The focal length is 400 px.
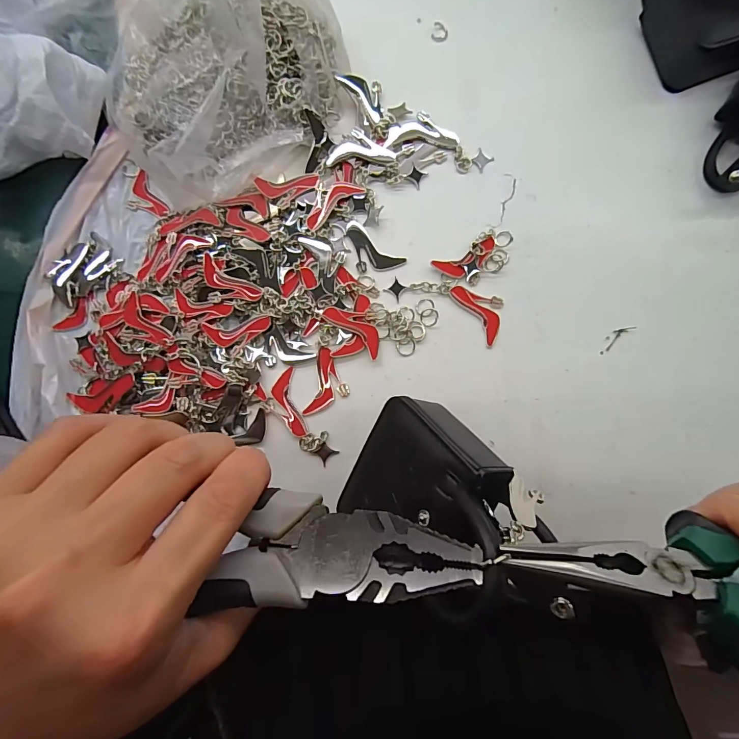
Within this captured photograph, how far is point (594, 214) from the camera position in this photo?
277mm

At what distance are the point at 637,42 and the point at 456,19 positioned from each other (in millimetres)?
135

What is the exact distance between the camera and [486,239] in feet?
0.902

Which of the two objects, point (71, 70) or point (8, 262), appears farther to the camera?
point (8, 262)

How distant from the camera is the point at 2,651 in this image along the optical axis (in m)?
0.102

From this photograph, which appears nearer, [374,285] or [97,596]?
[97,596]

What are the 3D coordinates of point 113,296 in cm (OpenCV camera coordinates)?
(-18.1, -5.2, 28.3)

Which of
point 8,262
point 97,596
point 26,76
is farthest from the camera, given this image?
point 8,262

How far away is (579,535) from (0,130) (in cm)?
46.6

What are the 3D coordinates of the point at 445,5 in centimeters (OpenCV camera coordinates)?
(5.8, -27.9, 29.9)

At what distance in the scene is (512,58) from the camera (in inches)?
11.54

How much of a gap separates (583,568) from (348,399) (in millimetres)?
167

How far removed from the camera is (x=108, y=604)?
0.348 feet

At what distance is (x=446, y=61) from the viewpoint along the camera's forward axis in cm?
29.5

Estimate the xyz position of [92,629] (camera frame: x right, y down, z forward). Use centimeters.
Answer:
(-6.9, 6.5, 10.2)

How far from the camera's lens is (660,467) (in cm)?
25.4

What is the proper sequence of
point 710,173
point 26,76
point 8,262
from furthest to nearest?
point 8,262, point 710,173, point 26,76

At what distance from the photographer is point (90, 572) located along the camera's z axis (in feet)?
0.355

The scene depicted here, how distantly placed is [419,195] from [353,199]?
4.8cm

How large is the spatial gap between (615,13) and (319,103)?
234 mm

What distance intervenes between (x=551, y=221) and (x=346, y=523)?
9.76 inches

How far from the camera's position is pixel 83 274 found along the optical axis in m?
0.286
